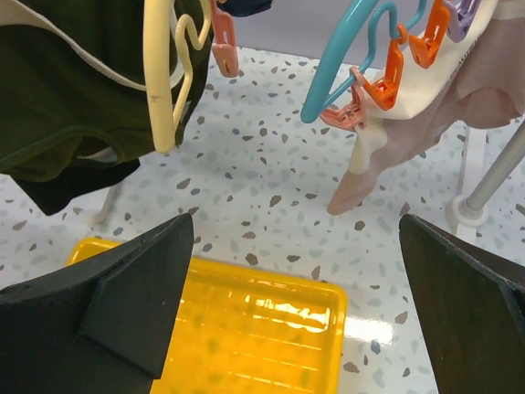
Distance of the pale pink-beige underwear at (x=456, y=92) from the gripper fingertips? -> 34.6 cm.
